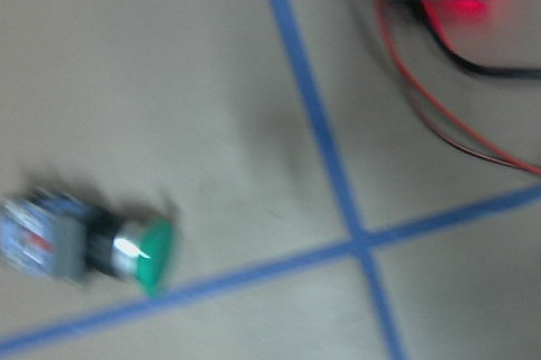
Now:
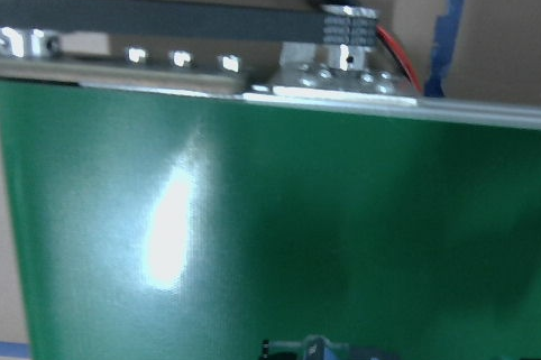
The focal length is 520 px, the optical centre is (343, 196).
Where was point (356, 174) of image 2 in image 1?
out of view
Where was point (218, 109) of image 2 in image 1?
out of view
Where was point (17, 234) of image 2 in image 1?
out of view
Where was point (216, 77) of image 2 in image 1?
out of view
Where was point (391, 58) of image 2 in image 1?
out of view
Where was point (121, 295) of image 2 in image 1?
out of view
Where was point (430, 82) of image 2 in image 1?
out of view
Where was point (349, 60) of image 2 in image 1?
out of view
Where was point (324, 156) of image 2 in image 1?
out of view
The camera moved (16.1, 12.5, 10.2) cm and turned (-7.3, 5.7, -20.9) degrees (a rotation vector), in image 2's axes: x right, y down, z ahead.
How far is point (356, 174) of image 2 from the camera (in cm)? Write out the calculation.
Same point in image 1: out of view, so can't triangulate
Depth ≈ 16.7 cm
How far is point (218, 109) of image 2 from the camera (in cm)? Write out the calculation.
Same point in image 1: out of view, so can't triangulate
Depth ≈ 15.8 cm
